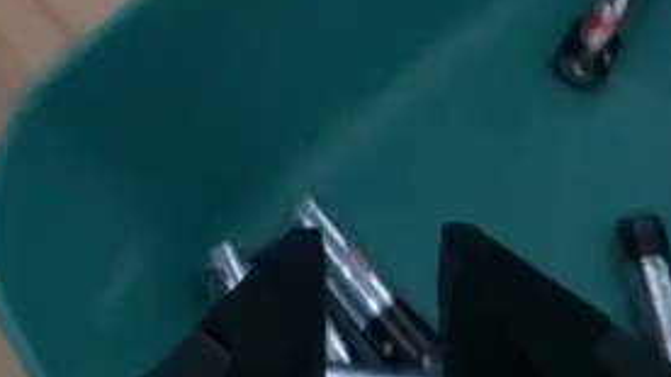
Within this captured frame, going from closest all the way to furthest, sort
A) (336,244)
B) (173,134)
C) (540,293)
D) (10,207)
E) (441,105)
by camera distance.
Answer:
1. (540,293)
2. (10,207)
3. (173,134)
4. (336,244)
5. (441,105)

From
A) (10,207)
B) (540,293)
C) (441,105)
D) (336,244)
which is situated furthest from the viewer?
(441,105)

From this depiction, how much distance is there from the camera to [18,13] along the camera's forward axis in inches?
10.07

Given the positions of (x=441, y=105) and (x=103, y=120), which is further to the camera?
(x=441, y=105)

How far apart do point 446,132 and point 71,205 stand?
10.1 centimetres

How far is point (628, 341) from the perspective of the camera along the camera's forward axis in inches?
2.89

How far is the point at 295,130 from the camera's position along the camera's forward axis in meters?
0.201

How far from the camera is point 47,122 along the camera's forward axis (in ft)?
0.478

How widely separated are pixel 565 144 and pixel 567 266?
3.2cm

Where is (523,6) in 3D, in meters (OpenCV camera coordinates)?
(0.053, -0.051, 0.223)

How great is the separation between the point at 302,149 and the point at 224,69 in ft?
0.135

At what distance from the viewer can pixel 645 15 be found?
0.711ft

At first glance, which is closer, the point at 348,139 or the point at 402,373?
the point at 402,373

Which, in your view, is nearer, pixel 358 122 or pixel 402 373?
pixel 402 373

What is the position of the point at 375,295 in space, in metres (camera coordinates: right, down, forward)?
(0.009, 0.024, 0.188)

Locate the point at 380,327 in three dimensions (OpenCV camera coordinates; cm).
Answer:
(1.0, 3.1, 18.6)

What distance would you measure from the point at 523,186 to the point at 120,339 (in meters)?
0.106

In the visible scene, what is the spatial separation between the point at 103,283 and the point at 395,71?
96mm

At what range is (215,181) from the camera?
0.630 ft

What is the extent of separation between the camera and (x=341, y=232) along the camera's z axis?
0.199 m

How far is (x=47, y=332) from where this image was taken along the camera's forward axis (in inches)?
5.18

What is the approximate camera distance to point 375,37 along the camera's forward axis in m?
0.201
